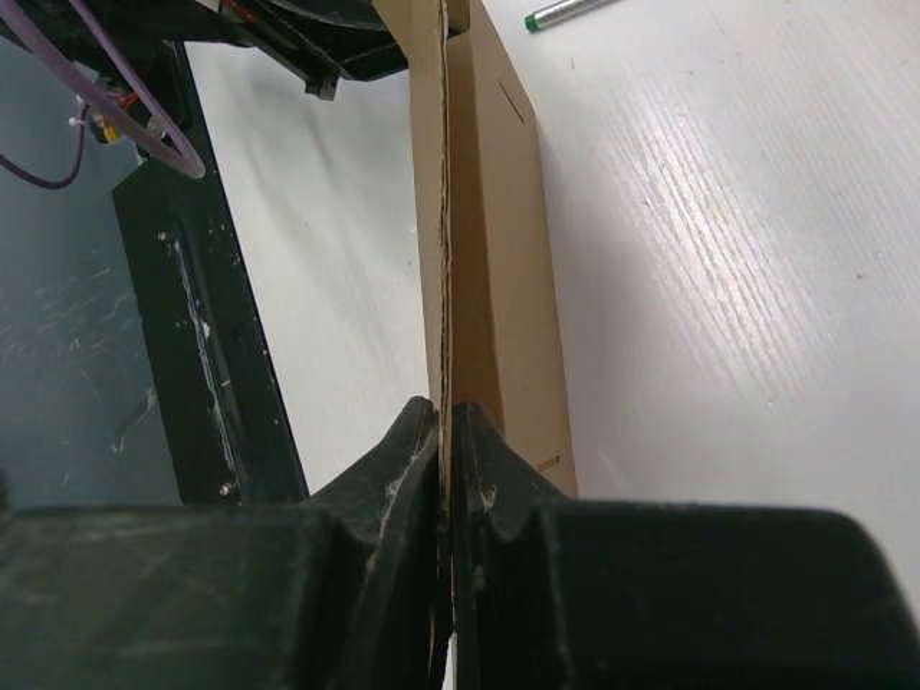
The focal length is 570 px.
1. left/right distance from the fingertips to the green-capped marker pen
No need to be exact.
right: 51 mm
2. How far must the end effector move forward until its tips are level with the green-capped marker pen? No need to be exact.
approximately 316 mm
